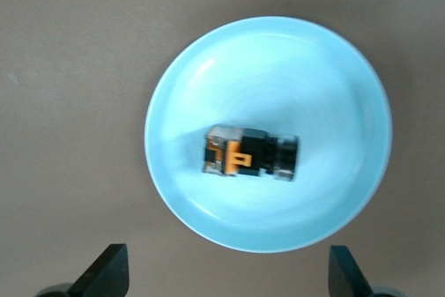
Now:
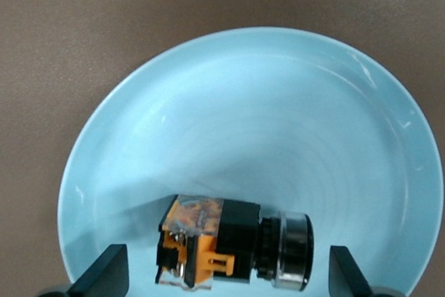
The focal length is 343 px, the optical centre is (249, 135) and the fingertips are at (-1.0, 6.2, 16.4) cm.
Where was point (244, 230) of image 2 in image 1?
[257, 139]
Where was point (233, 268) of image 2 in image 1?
[250, 162]
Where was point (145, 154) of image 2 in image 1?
[196, 97]
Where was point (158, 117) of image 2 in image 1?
[204, 74]
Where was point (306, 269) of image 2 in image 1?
[293, 166]
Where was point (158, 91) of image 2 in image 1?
[204, 57]
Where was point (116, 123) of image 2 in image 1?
[178, 78]
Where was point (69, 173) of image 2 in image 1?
[152, 107]
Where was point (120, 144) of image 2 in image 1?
[180, 91]
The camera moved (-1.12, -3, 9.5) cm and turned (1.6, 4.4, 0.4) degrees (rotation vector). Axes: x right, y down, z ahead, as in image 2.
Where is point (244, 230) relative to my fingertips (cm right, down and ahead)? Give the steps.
Match in image 1: (257, 139)
Lens distortion: small
With the camera's turn undone = (257, 139) rotated by (-1.6, -4.4, -0.4) degrees = (231, 149)
Shift in y = 149 - 230 = -81 px
Pixels from centre = 149 - 135 = 14 px
Depth = (focal length * move down - pixels from centre * move ahead) / shift = (343 * (-3) - 14 * 9.5) / (-81) = (-1029 - 133) / (-81) = -1162 / (-81) = 14.3 cm
Right of the camera = (x - centre x) * depth / focal length = (244 - 249) * 14.3 / 343 = -0.2 cm
Down from the camera = (y - centre y) * depth / focal length = (230 - 135) * 14.3 / 343 = 4.0 cm
Offset = (right, down, depth) - fingertips = (-0.2, 4.0, 14.3) - (-1.0, 6.2, 16.4) = (0.8, -2.2, -2.1) cm
Between the fingers? no
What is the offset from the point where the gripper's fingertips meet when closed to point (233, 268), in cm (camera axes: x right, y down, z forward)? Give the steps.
Match in image 1: (250, 162)
Lens distortion: small
With the camera's turn undone = (250, 162) rotated by (-1.6, -4.4, -0.4) degrees = (224, 172)
Shift in y = 172 - 268 = -96 px
Pixels from centre = 172 - 135 = 37 px
Depth = (focal length * move down - pixels from centre * move ahead) / shift = (343 * (-3) - 37 * 9.5) / (-96) = (-1029 - 351.5) / (-96) = -1380.5 / (-96) = 14.4 cm
Right of the camera = (x - centre x) * depth / focal length = (233 - 249) * 14.4 / 343 = -0.7 cm
Down from the camera = (y - centre y) * depth / focal length = (268 - 135) * 14.4 / 343 = 5.6 cm
Offset = (right, down, depth) - fingertips = (-0.7, 5.6, 14.4) - (-1.0, 6.2, 16.4) = (0.3, -0.6, -2.0) cm
Between the fingers? yes
